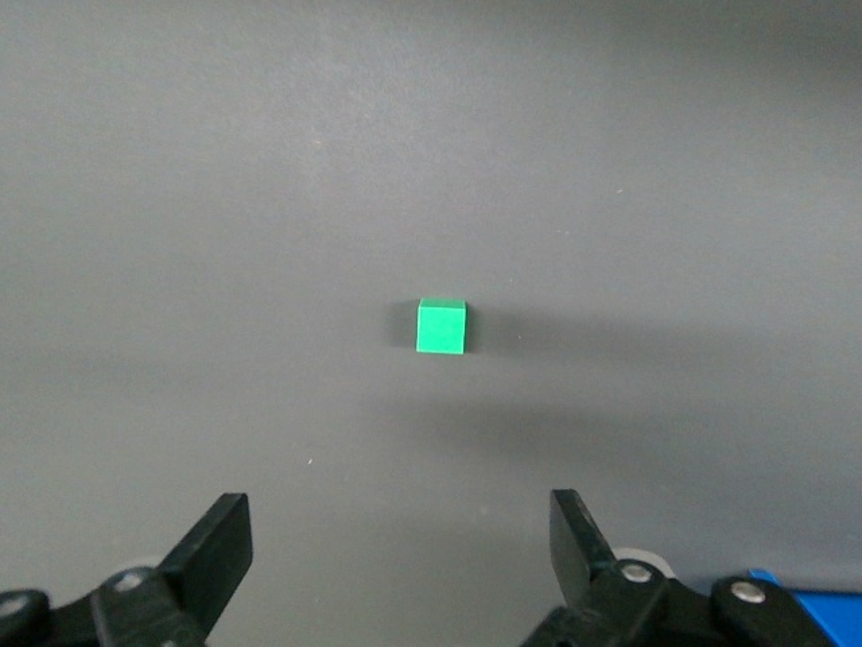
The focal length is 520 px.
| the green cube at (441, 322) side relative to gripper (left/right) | right |
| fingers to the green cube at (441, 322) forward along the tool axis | 0.23m |
